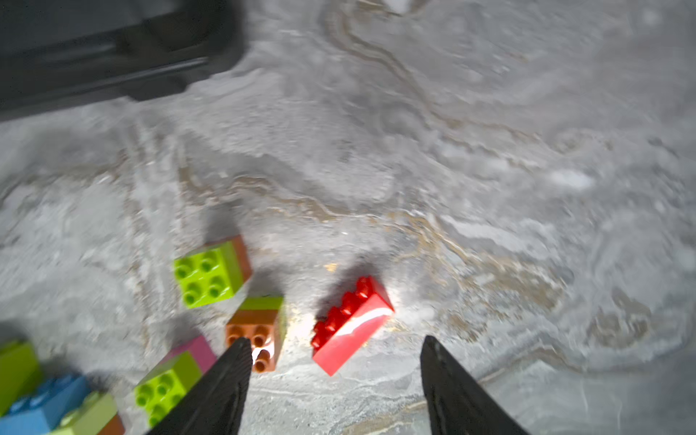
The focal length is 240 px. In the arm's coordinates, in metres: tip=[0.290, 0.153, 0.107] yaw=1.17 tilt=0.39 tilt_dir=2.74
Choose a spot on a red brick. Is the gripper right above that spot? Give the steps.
Red brick: pixel (352, 323)
Where the gripper would land: (339, 271)
Offset right in the picture ≈ 0.009 m
Offset up in the picture ≈ -0.024 m
Picture right, in the arm's axes = (cos(yaw), sin(yaw)) = (cos(1.17), sin(1.17)) = (0.390, 0.921)
Picture up, in the arm's axes = (-sin(yaw), cos(yaw)) = (-0.921, 0.390)
Move = offset right × picture right + offset up × picture up = 0.009 × (0.390, 0.921) + (-0.024) × (-0.921, 0.390) = (0.026, -0.001) m
Goal = tip + move = (0.290, 0.153) + (0.026, -0.001) = (0.316, 0.152) m
Distance to move = √(0.026² + (-0.001)²) = 0.026 m
Lined up (within 0.02 m)? 0.026 ≥ 0.02, so no
